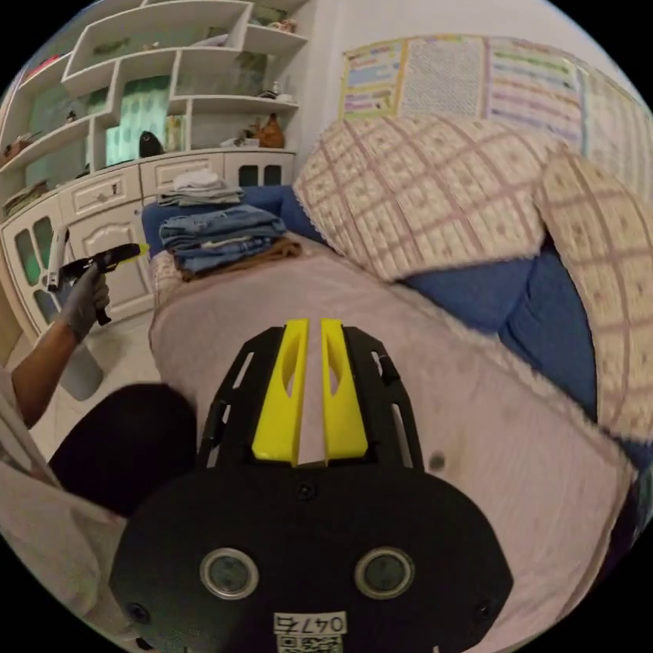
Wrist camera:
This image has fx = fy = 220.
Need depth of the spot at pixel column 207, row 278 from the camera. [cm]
59.6 cm
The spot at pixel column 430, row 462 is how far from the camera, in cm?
25.8 cm
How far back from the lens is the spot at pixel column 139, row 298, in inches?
47.2 in
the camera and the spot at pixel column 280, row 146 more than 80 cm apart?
Yes
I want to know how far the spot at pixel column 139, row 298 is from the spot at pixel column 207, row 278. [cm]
113.7 cm
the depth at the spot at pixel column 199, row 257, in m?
0.598 m
